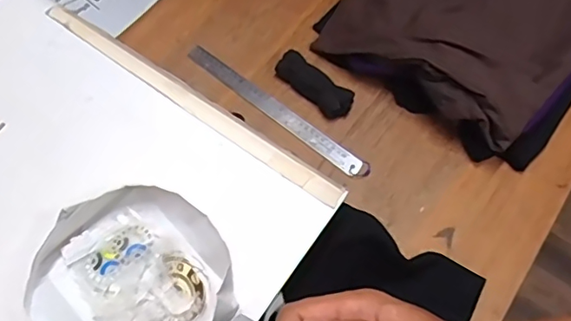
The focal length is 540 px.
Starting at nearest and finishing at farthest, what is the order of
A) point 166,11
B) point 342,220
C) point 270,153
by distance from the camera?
point 270,153 → point 342,220 → point 166,11

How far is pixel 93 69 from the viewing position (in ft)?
2.072

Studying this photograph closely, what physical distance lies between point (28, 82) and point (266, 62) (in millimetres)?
352

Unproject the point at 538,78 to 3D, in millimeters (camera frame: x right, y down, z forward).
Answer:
(361, -117, 766)

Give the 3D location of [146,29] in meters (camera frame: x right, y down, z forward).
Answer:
(-0.229, -0.214, 0.882)

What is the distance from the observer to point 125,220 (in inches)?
21.52

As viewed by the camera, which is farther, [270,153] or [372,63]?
[372,63]

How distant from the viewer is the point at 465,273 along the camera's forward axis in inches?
27.46

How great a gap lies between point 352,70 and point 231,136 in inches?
11.86

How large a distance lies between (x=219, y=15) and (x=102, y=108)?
1.081 feet

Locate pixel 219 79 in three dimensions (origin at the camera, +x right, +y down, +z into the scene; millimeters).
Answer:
(-101, -126, 832)

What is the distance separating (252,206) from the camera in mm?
575

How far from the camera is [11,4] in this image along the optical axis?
67.5cm

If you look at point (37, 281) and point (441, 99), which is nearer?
point (37, 281)

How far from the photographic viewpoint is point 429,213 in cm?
73.9

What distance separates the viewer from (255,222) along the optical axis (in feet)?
1.868

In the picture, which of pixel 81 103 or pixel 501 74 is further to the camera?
pixel 501 74

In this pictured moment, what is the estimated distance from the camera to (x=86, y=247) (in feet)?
1.767

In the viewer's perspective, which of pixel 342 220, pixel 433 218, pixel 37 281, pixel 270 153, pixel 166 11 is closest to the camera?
pixel 37 281

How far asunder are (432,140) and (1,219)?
56.8cm

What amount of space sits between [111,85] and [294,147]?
0.275 metres

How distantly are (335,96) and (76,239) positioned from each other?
1.345 ft

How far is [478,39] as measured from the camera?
776 mm
